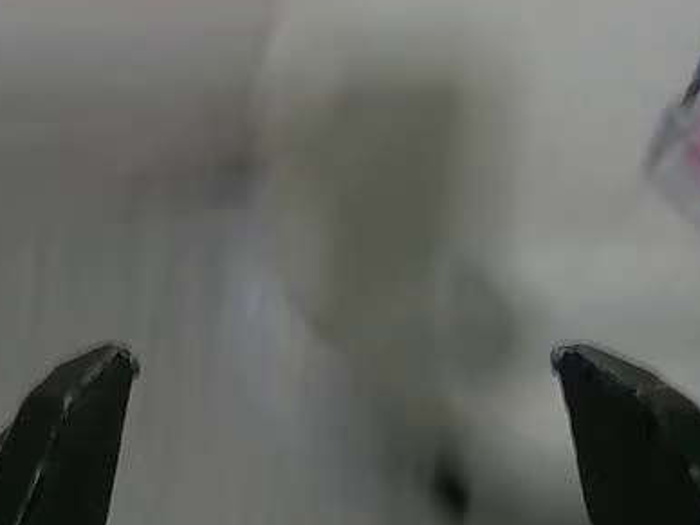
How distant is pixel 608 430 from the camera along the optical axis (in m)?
0.100

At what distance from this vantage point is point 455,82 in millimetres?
246

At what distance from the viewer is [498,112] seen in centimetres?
24.4

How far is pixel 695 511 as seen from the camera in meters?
0.077

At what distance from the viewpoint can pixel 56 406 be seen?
0.271ft

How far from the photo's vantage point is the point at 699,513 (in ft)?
0.251

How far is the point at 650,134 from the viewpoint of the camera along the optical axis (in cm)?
23.8

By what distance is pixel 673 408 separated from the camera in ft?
0.289
